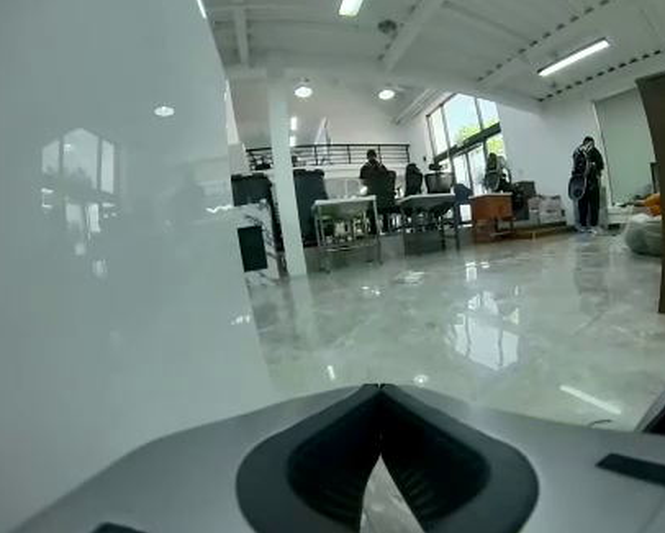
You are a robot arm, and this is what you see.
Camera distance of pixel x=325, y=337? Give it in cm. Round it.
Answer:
Around 90 centimetres.
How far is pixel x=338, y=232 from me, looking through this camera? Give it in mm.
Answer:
Around 3412 millimetres.
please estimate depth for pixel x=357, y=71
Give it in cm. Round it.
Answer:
Around 294 centimetres.
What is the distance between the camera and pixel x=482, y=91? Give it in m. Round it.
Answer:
Around 3.32 metres.
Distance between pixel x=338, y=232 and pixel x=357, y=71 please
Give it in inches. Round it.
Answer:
Around 91 inches.
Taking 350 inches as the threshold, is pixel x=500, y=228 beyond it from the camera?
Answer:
No.
